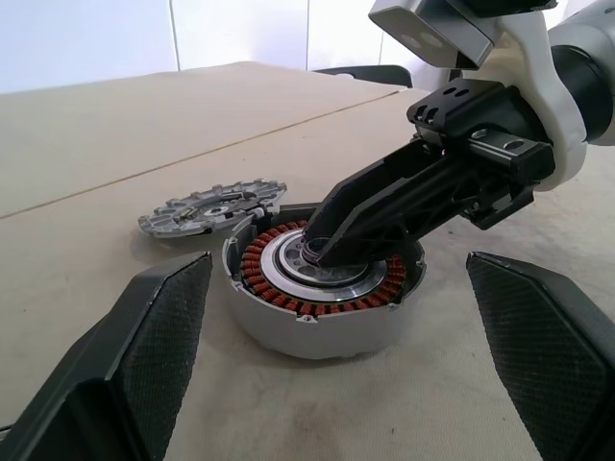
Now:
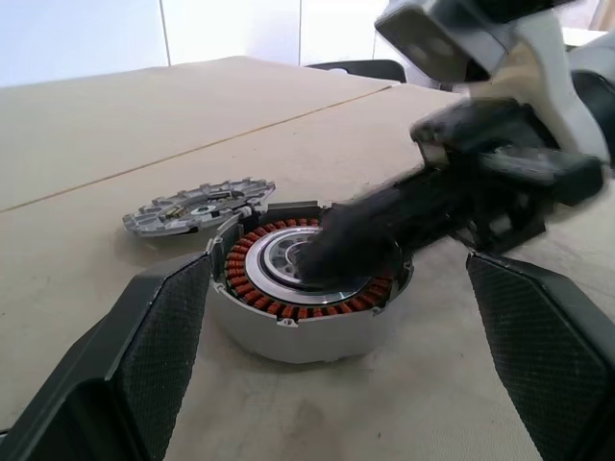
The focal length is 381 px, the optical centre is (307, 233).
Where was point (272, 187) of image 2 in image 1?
[283, 188]
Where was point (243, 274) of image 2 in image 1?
[259, 273]
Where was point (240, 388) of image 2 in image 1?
[256, 384]
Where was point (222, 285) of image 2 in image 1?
[240, 284]
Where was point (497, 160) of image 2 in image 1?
moved
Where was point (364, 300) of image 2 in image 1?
[379, 297]
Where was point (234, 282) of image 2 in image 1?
[252, 281]
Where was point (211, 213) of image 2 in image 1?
[225, 214]
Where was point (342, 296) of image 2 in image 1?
[358, 293]
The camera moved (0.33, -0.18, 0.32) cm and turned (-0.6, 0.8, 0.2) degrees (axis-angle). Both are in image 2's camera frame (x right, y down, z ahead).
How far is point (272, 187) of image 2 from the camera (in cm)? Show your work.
Match in image 1: (283, 188)
Lens distortion: small
With the camera's turn undone = (283, 188) rotated by (0.6, -0.8, -0.2) degrees = (277, 184)
Parallax in x = 277 - 272 = 5 px, too small to triangulate
Estimated depth ~ 21.9 cm
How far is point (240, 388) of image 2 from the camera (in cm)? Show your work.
Match in image 1: (256, 384)
Lens distortion: small
With the camera's turn undone = (256, 384) rotated by (0.6, -0.8, -0.2) degrees = (251, 380)
Parallax in x = 251 - 240 = 11 px
Pixels from centre = 251 - 307 = -56 px
Depth = (focal length * move right - pixels from centre * move ahead) / parallax = (381 * 0.33 - (-56) * 0.32) / 11 = (125.73 - (-17.92)) / 11 = 143.65 / 11 = 13.1 cm
